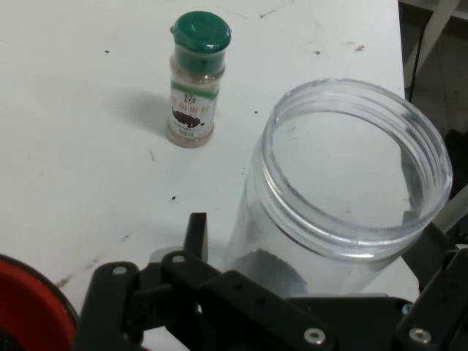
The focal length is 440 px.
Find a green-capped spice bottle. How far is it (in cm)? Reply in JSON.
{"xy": [202, 33], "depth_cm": 27.9}
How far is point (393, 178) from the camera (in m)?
0.160
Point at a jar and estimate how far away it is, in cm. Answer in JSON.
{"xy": [322, 228], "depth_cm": 13.3}
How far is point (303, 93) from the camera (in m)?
0.155
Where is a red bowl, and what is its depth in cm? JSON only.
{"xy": [38, 314], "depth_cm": 22.9}
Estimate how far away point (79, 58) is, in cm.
39.3
